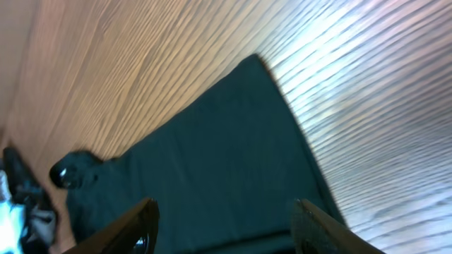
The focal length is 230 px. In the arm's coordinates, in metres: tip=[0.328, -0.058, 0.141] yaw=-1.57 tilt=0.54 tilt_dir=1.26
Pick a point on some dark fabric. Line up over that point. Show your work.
Dark fabric: at (223, 166)
Going straight down, the gripper lands at: (302, 126)
Gap right in the picture: about -0.088 m
Gap up in the picture: about -0.063 m
Picture right, in the arm's axes = (cos(yaw), sin(yaw)) = (cos(-1.57), sin(-1.57)) = (0.001, -1.000)
Picture up, in the arm's axes = (-sin(yaw), cos(yaw)) = (1.000, 0.001)
Move = gap right * picture right + gap up * picture up = -0.088 * (0.001, -1.000) + (-0.063) * (1.000, 0.001) = (-0.063, 0.088) m
New position = tip + move = (0.328, -0.058) + (-0.063, 0.088) = (0.265, 0.030) m
Distance to move = sqrt((-0.063)^2 + 0.088^2) = 0.108 m
Lined up before moving (within 0.02 m)? 0.108 >= 0.02, so no
